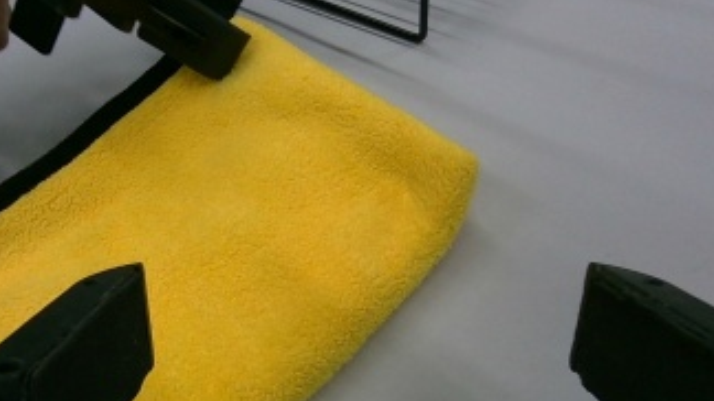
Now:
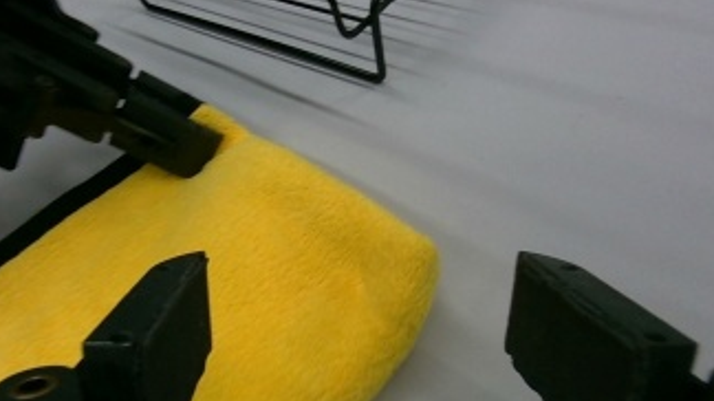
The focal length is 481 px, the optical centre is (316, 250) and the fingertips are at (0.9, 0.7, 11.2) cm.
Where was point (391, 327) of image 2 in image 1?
[435, 226]
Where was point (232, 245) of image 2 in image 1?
[287, 158]
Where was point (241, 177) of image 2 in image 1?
[288, 90]
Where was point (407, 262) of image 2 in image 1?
[453, 171]
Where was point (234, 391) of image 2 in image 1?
[299, 271]
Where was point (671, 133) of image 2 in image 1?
[681, 101]
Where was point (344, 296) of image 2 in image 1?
[393, 201]
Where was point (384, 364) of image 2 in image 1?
[427, 258]
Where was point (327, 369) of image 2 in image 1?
[380, 257]
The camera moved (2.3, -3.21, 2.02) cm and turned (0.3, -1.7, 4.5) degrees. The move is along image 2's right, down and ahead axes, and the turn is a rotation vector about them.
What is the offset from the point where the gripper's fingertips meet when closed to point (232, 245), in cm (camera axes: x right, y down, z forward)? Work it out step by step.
Match in image 1: (287, 158)
Lens distortion: small
Corrected for the turn = (287, 158) rotated by (-0.3, 1.7, -4.5) degrees = (294, 163)
Disparity in y = 163 - 245 = -82 px
Pixels from centre = 163 - 250 = -87 px
Depth = (focal length · move down - pixels from centre · move ahead) / disparity = (481 · (-3.21) - (-87) · 2.02) / (-82) = (-1544.01 - (-175.74)) / (-82) = -1368.27 / (-82) = 16.7 cm
Right of the camera = (x - centre x) · depth / focal length = (232 - 316) · 16.7 / 481 = -2.9 cm
Down from the camera = (y - centre y) · depth / focal length = (245 - 250) · 16.7 / 481 = -0.2 cm
From the fingertips = (right, down, depth) - fingertips = (-2.9, -0.2, 16.7) - (0.9, 0.7, 11.2) = (-3.8, -0.9, 5.5) cm
Would the fingertips close on that exact spot? no
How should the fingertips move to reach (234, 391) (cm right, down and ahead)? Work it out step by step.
Match in image 1: (299, 271)
Lens distortion: small
Corrected for the turn = (299, 271) rotated by (-0.3, 1.7, -4.5) degrees = (315, 274)
Disparity in y = 274 - 391 = -117 px
Pixels from centre = 274 - 250 = 24 px
Depth = (focal length · move down - pixels from centre · move ahead) / disparity = (481 · (-3.21) - 24 · 2.02) / (-117) = (-1544.01 - 48.48) / (-117) = -1592.49 / (-117) = 13.6 cm
Right of the camera = (x - centre x) · depth / focal length = (234 - 316) · 13.6 / 481 = -2.3 cm
Down from the camera = (y - centre y) · depth / focal length = (391 - 250) · 13.6 / 481 = 4.0 cm
From the fingertips = (right, down, depth) - fingertips = (-2.3, 4.0, 13.6) - (0.9, 0.7, 11.2) = (-3.2, 3.3, 2.4) cm
Would the fingertips close on that exact spot? no
